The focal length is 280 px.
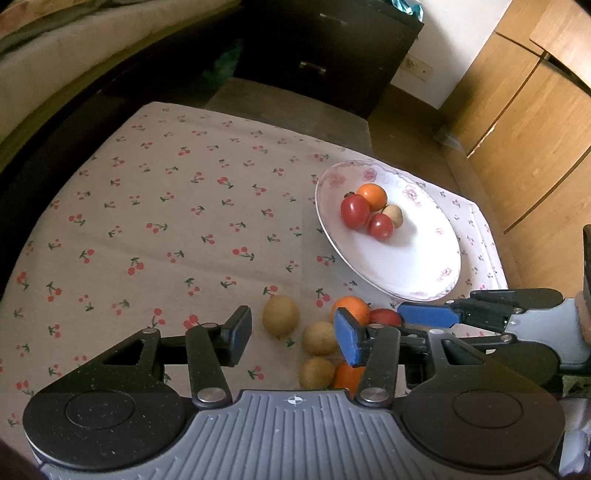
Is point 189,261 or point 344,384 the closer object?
point 344,384

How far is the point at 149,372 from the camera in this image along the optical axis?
6.4 centimetres

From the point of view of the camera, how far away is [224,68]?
76.2cm

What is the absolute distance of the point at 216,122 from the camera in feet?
1.089

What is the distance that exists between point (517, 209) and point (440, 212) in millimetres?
681

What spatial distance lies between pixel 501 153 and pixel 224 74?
1.054 meters

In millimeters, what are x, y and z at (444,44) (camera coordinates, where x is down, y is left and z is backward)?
(-1001, -729, -918)

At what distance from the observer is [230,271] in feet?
0.749

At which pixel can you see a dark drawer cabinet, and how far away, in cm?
(325, 44), 74.8 cm

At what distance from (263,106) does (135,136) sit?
216 mm

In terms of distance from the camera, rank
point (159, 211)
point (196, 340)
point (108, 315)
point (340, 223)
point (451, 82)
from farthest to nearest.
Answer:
point (451, 82)
point (340, 223)
point (159, 211)
point (108, 315)
point (196, 340)

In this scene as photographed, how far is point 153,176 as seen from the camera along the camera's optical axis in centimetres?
25.3

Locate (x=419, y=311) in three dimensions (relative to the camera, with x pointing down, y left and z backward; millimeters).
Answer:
(51, -103, -208)

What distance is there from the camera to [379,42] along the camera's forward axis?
71.0 cm

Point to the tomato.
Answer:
(384, 318)

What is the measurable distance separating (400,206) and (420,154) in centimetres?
91.9

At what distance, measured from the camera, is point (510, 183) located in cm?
74.0

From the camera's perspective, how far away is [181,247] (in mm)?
224

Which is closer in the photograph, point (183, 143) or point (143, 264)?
point (143, 264)
